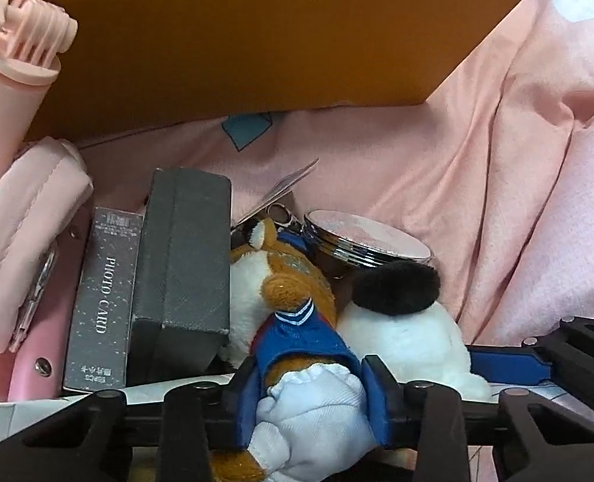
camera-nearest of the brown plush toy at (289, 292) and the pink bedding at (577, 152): the brown plush toy
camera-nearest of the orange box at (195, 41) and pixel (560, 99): the orange box at (195, 41)
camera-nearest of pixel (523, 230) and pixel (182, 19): pixel (182, 19)
